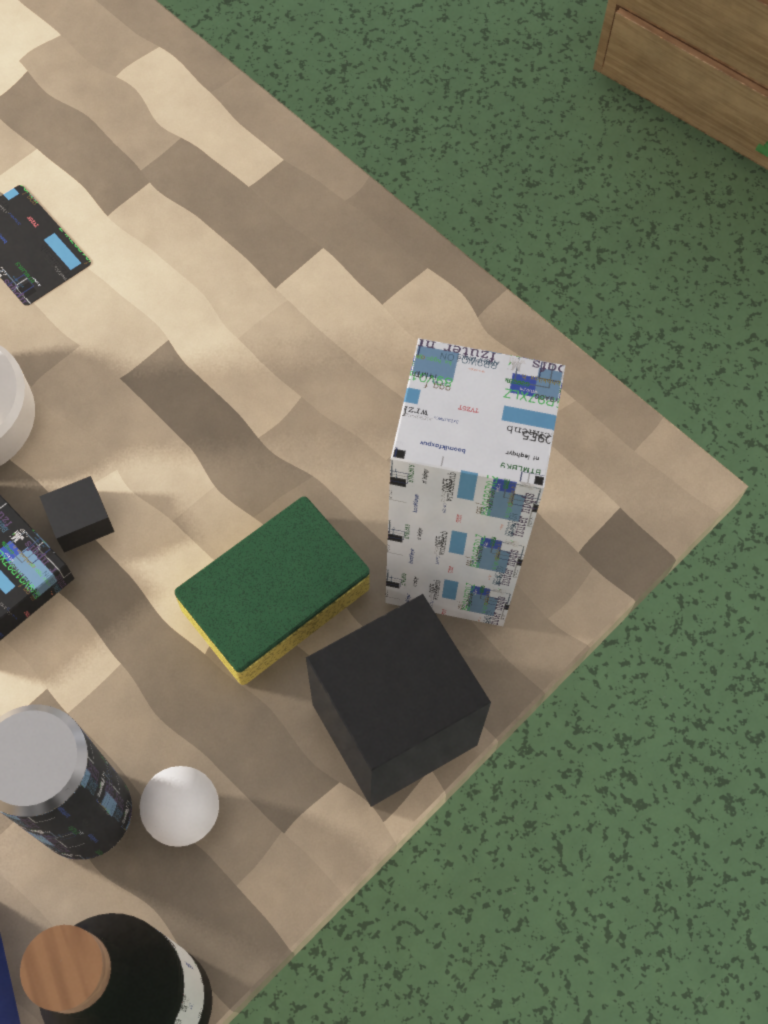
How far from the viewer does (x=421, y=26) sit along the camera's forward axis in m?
2.104

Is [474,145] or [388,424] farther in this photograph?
[474,145]

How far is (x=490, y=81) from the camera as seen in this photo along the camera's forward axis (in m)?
2.059

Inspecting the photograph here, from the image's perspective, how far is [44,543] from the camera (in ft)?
2.509

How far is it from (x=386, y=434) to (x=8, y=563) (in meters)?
0.244

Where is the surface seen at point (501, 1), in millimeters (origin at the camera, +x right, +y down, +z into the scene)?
(193, -839, 2128)

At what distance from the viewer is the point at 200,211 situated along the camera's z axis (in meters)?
0.892

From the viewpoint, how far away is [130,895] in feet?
2.323

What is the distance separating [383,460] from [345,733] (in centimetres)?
21.0

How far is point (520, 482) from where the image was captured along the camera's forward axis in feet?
1.948

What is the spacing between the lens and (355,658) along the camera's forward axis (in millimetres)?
667

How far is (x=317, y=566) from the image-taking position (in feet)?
2.470

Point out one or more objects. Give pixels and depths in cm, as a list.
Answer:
- box (397, 699): 65.9 cm

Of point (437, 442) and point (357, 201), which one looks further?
point (357, 201)

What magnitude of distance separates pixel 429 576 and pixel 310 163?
13.63 inches

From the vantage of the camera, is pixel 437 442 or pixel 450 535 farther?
pixel 450 535

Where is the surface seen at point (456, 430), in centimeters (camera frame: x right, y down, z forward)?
(3.4, -3.8, 60.4)

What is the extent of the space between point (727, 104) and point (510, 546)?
1.483 meters
